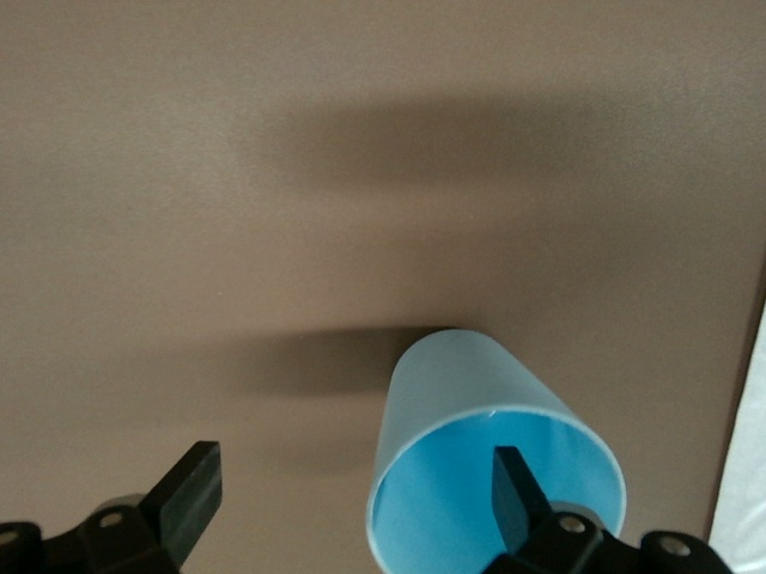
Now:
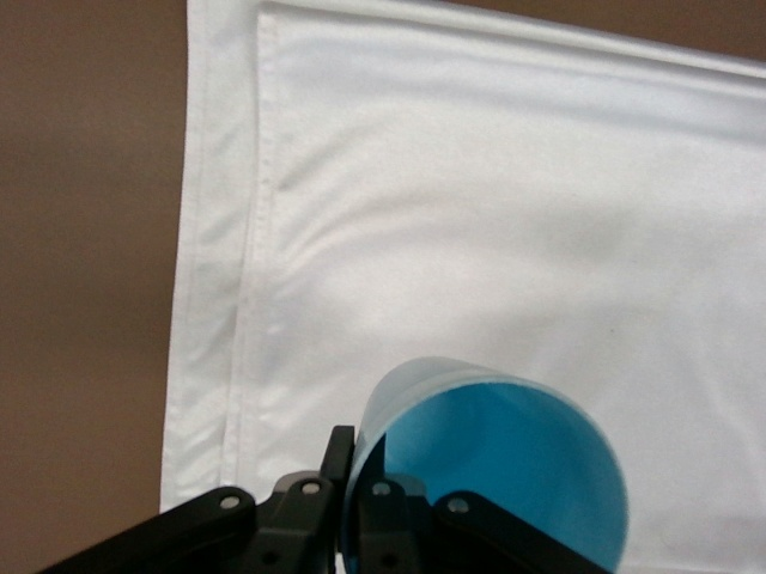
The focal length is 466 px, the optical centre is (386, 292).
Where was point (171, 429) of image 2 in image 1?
[731, 492]
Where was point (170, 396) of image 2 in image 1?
[735, 451]
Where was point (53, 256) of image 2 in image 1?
[592, 297]
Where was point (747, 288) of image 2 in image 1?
out of view
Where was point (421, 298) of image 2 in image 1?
out of view
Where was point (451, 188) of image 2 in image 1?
out of view
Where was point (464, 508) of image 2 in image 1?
on the gripper
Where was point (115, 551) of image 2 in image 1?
on the gripper
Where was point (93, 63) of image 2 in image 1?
out of view
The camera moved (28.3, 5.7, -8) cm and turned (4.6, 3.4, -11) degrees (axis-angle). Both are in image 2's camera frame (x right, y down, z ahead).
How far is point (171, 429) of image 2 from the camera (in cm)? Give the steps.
Same point in image 1: (731, 492)
Lens distortion: small
With the camera's turn undone = (731, 492) rotated by (-4.6, -3.4, 11) degrees = (656, 590)
Disparity in x = 656 − 171 = 485 px
Pixels from centre = 656 − 386 = 270 px
Depth = (focal length × move right − pixels from centre × move ahead) / disparity = (466 × 28.3 − 270 × (-8)) / 485 = (13187.8 − (-2160)) / 485 = 15347.8 / 485 = 31.6 cm
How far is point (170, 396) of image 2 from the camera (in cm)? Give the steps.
Same point in image 1: (735, 451)
Lens distortion: small
With the camera's turn undone = (735, 451) rotated by (-4.6, -3.4, 11) degrees = (666, 548)
Disparity in x = 666 − 170 = 496 px
Pixels from centre = 666 − 386 = 280 px
Depth = (focal length × move right − pixels from centre × move ahead) / disparity = (466 × 28.3 − 280 × (-8)) / 496 = (13187.8 − (-2240)) / 496 = 15427.8 / 496 = 31.1 cm
